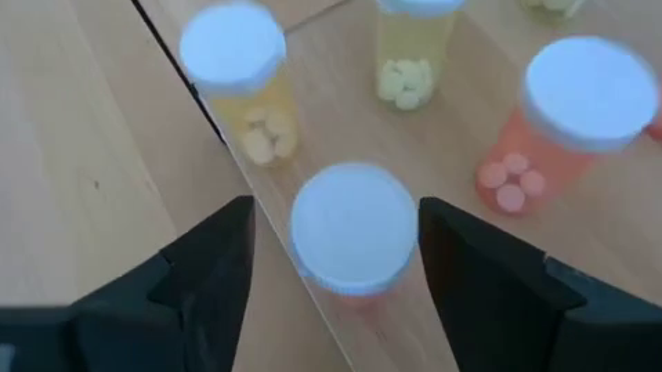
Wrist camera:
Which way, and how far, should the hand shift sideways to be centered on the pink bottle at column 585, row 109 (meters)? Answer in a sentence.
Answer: The horizontal offset in the image from the tool tip to the pink bottle at column 585, row 109 is 0.051 m to the right.
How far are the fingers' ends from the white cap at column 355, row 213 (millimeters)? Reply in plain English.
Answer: Straight-line range from the fingertips to the white cap at column 355, row 213: 21 mm.
